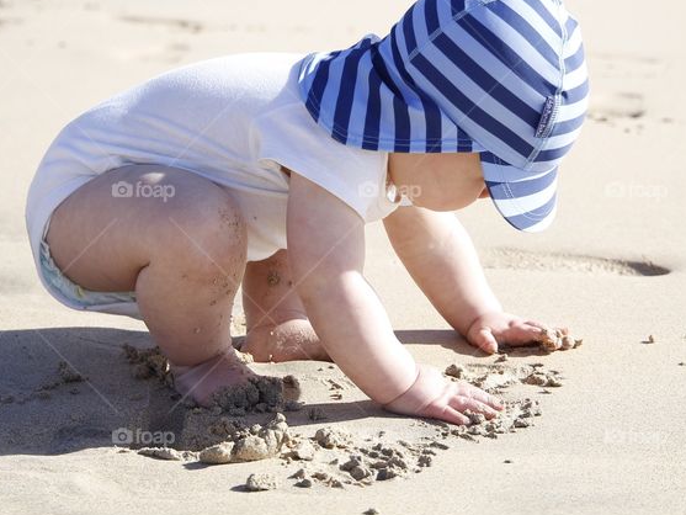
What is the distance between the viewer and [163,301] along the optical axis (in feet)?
7.00

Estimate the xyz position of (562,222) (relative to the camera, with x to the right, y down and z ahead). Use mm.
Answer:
(508, -81, 2973)

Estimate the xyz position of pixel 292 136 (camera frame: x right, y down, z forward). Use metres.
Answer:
(-0.08, -0.20, 2.12)

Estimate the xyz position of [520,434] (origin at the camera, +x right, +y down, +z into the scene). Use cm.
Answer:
(28, 28, 203)

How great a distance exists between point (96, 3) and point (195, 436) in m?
3.24

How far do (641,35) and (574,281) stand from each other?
2.02 meters

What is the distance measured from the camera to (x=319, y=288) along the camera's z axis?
2.06 metres

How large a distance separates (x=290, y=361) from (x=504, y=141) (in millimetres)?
611

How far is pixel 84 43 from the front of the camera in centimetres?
438

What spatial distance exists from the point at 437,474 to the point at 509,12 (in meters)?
0.72

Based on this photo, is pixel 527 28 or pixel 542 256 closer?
pixel 527 28

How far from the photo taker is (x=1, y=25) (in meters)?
4.59

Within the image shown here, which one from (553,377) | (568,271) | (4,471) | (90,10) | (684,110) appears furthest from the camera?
(90,10)

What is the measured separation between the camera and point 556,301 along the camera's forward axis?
2.62 meters

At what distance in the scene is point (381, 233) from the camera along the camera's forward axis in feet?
9.80

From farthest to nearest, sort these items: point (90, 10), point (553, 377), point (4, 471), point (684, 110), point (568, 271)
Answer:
point (90, 10)
point (684, 110)
point (568, 271)
point (553, 377)
point (4, 471)

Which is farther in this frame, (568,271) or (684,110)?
(684,110)

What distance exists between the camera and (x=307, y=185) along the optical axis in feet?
6.86

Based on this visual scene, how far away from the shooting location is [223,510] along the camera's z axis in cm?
174

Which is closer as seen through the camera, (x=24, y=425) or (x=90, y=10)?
(x=24, y=425)

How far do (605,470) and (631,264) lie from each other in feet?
3.20

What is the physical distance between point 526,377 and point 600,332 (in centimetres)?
26

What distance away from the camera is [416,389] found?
2083 mm
